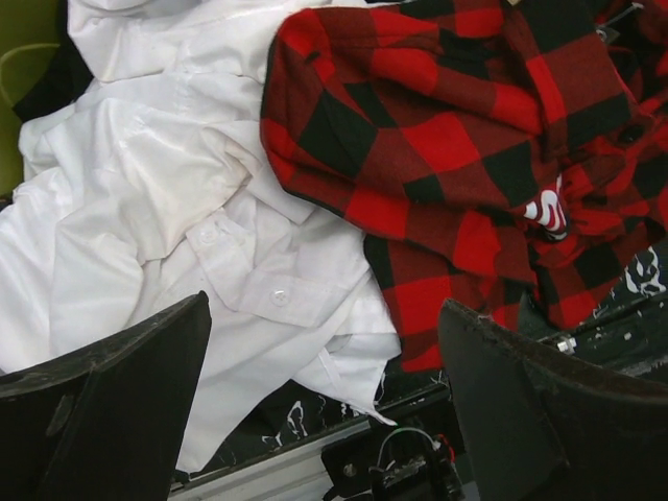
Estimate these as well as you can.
Q: Which way — left or right — should the gripper slide to avoid the green basket at [28, 39]?
A: left
B: right
A: B
Q: Horizontally, relative to the shirt at [487, 138], is the green basket at [28, 39] left or right in the picture?
A: left
B: right
A: A
Q: Would the fingertips overshoot the level of the green basket at [28, 39] were the gripper moved 50 centimeters forward along its axis?
A: No
B: Yes
A: B
Q: Considering only the image's vertical axis, to reach the green basket at [28, 39], which way does the shirt at [487, 138] need to move?
A: down
B: up
A: B
